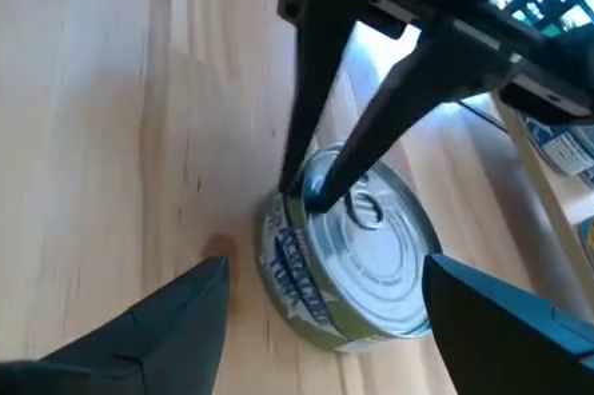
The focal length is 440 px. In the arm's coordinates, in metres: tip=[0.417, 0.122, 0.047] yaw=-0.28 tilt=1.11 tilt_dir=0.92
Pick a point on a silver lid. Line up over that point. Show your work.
Silver lid: pixel (373, 239)
Going straight down, the gripper lands at: (220, 336)
Error right in the image ≈ 0.046 m
Error up in the image ≈ 0.039 m
Image right, in the arm's axes = (cos(yaw), sin(yaw)) = (cos(-0.28), sin(-0.28)) = (0.961, -0.276)
Image up, in the arm's axes = (-sin(yaw), cos(yaw)) = (0.276, 0.961)
Move = error right · image right + error up · image up = 0.046 · (0.961, -0.276) + 0.039 · (0.276, 0.961) = (0.055, 0.025) m
New position = tip + move = (0.417, 0.122) + (0.055, 0.025) = (0.472, 0.147) m
Length of the move = √(0.055² + 0.025²) = 0.060 m
Lined up to begin with (within 0.02 m)? 0.060 ≥ 0.02, so no
